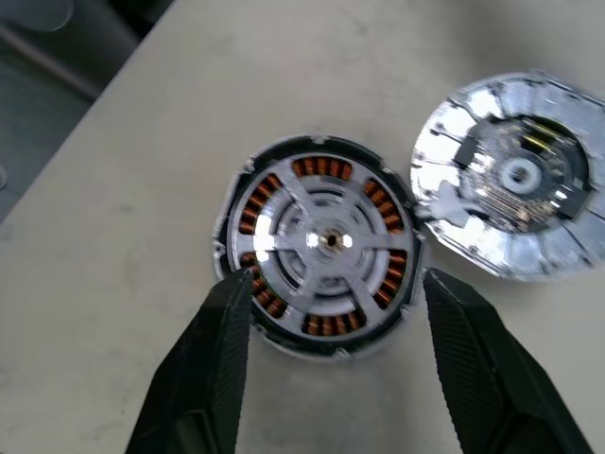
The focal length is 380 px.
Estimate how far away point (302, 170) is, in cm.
13.8
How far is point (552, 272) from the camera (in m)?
0.123
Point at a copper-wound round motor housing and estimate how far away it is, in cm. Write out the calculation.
Position in the image: (318, 218)
Endpoints: (317, 136), (317, 357)
Size in the image = 357 - 136 = 221 px
Real size: about 7.8 cm
Distance from the camera = focal length * real size / size in the image = 380 * 7.8 / 221 = 13.4 cm
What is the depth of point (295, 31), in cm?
16.9
